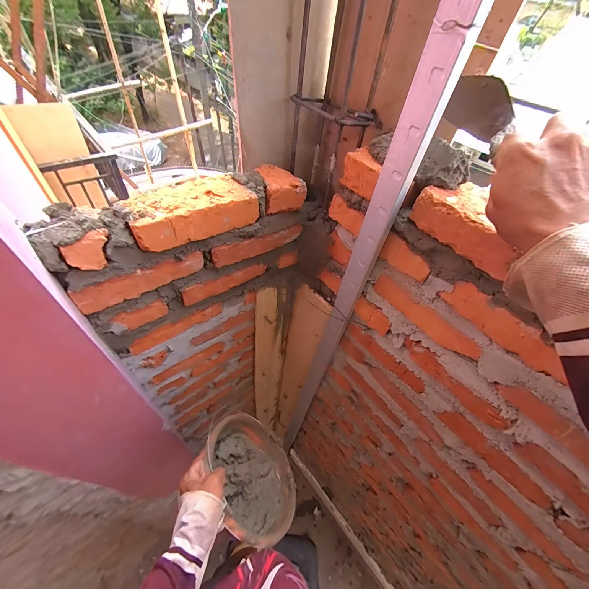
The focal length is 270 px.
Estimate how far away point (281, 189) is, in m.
0.48
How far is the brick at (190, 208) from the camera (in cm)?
43.6
